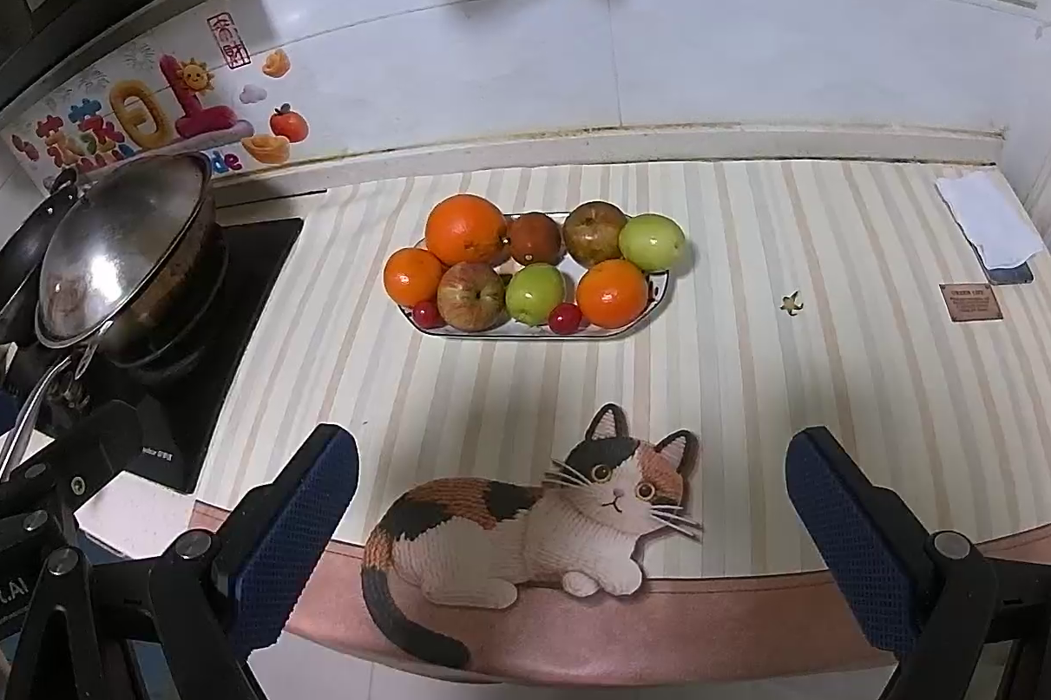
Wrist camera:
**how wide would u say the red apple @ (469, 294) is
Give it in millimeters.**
62 mm wide.

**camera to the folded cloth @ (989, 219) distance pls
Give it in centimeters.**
The folded cloth @ (989, 219) sits about 49.1 cm away.

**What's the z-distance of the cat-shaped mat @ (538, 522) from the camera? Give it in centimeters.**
The cat-shaped mat @ (538, 522) sits about 39.8 cm away.

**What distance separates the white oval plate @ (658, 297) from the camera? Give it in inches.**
It's roughly 19.3 in from the lens.

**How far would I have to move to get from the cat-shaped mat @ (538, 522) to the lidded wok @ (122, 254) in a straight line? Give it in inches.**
Straight line: 20.3 in.

